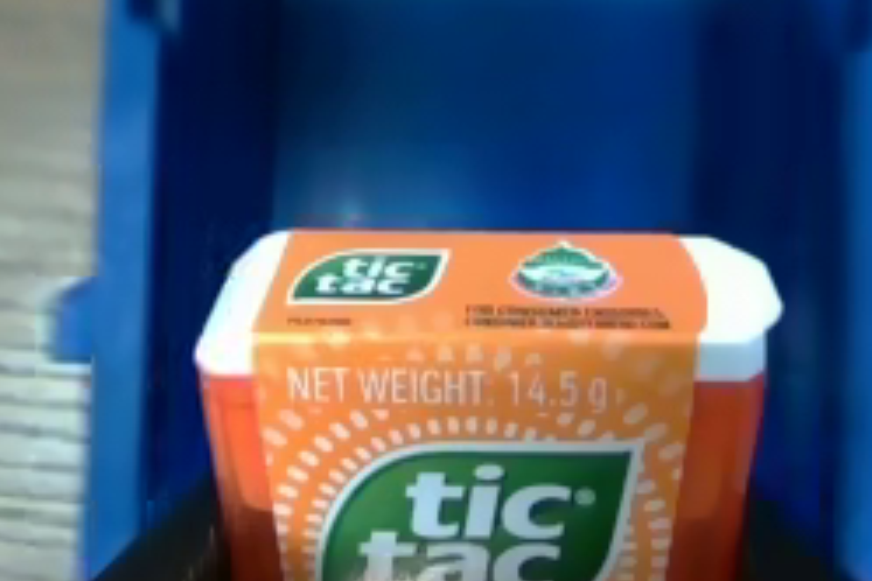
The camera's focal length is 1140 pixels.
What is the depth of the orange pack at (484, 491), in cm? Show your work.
Real span ~ 3.3 cm
Endpoints: (222, 491), (744, 491)
Span in pixels = 744 - 222 = 522 px
Depth = focal length * real span / span in pixels = 1140 * 3.3 / 522 = 7.2 cm
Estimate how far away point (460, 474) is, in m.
0.07
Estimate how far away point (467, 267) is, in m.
0.07
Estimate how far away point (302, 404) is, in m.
0.07
